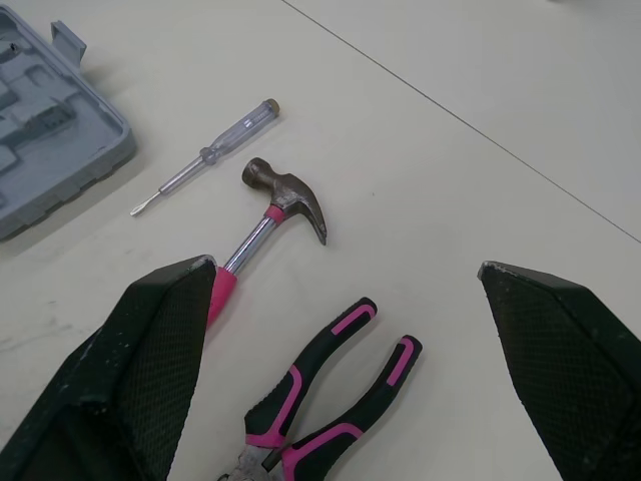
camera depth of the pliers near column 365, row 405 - 20.4 cm.
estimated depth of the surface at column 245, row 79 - 32.0 cm.
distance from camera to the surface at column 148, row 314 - 6.7 cm.
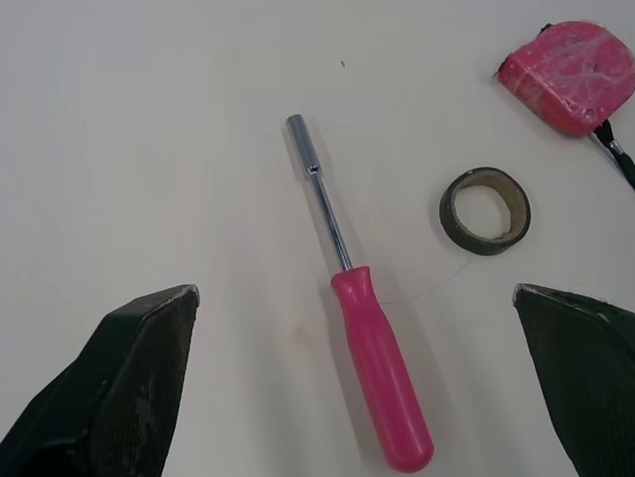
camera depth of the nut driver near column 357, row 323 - 19.9 cm.
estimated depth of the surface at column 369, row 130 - 24.8 cm.
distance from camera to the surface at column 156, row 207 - 23.1 cm.
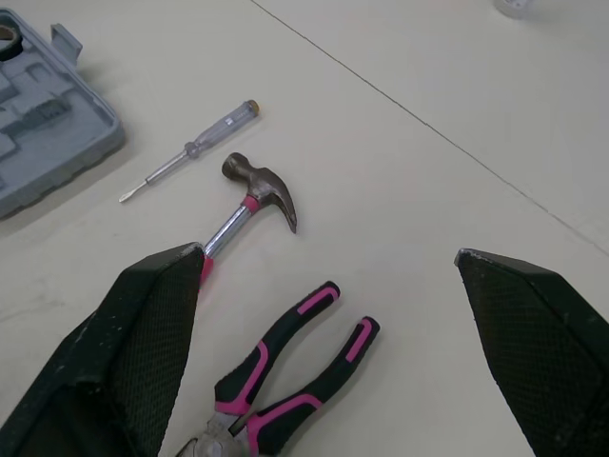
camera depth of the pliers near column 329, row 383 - 21.0 cm.
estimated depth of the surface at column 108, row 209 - 27.1 cm.
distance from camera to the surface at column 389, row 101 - 33.2 cm.
